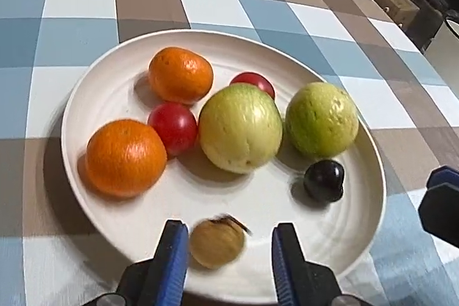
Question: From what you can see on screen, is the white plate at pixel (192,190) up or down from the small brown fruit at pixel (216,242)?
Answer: up

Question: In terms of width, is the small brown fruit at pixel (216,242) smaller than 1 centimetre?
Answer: No.

